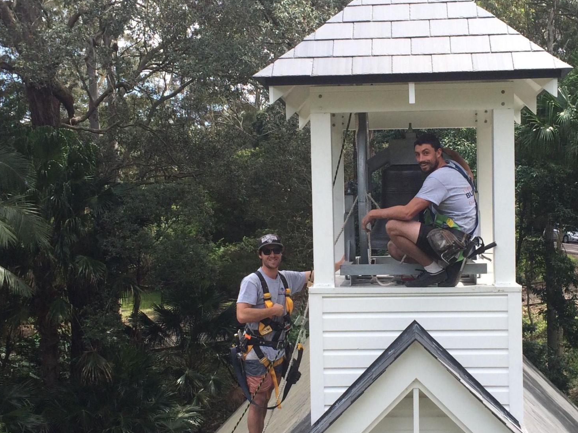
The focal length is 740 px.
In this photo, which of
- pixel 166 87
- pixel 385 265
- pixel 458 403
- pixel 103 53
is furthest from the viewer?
pixel 166 87

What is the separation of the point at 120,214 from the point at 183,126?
324 cm

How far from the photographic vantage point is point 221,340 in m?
18.9

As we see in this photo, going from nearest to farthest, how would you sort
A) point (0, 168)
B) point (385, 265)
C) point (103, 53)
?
point (385, 265) < point (0, 168) < point (103, 53)

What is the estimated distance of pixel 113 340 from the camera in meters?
18.1

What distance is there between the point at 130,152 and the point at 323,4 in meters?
7.39

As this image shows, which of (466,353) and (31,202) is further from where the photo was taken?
(31,202)

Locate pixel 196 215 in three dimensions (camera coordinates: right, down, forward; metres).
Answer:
(-2.34, -0.03, 19.19)

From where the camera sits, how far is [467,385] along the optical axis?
436 cm

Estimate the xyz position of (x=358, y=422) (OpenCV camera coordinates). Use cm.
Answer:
(42, 126, 449)

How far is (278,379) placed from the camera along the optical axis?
6.09 m

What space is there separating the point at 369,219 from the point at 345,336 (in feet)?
2.74

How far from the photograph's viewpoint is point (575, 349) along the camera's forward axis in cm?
2295

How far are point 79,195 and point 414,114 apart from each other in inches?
497

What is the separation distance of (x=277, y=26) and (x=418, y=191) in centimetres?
1268

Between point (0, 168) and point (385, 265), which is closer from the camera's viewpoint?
point (385, 265)

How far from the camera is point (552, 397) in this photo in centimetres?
872

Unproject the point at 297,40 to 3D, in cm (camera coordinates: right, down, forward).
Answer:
(21, -406, 1708)

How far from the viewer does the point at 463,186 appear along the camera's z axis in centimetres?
518

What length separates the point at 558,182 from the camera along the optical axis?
19.8 m

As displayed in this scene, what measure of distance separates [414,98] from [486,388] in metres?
2.05

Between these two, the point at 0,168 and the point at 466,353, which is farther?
the point at 0,168

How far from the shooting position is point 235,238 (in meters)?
31.4
